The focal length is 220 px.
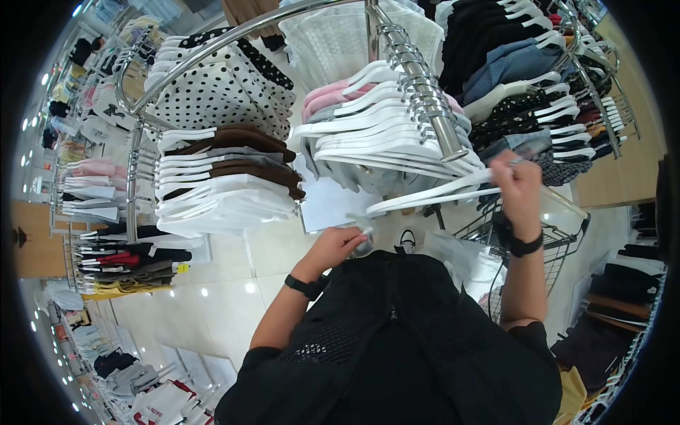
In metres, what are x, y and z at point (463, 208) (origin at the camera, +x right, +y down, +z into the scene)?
(0.904, -0.008, 1.443)

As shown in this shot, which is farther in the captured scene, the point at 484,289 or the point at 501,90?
the point at 484,289

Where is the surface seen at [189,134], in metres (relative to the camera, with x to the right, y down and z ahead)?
(-0.388, -0.190, 0.426)

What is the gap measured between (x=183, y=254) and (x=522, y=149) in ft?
6.26

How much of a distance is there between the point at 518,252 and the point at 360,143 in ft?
1.12

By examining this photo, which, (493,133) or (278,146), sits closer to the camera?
(493,133)

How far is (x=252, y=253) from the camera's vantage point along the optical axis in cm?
153.2

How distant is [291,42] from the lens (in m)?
0.41

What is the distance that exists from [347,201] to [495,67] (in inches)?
41.22

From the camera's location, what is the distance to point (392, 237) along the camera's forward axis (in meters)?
1.41

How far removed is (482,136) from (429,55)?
28.0cm

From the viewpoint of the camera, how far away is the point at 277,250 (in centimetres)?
160.6

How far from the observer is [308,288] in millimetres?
439

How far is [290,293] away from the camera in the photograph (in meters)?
0.41

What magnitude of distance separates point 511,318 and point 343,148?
468 millimetres

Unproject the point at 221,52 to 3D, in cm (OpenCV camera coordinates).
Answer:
(-29.4, -37.9, 36.0)

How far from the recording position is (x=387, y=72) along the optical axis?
32.5 centimetres

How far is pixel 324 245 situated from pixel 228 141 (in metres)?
0.37

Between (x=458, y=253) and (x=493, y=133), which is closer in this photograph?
(x=493, y=133)

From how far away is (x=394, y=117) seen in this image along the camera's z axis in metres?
0.33

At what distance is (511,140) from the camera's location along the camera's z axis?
1.356 ft
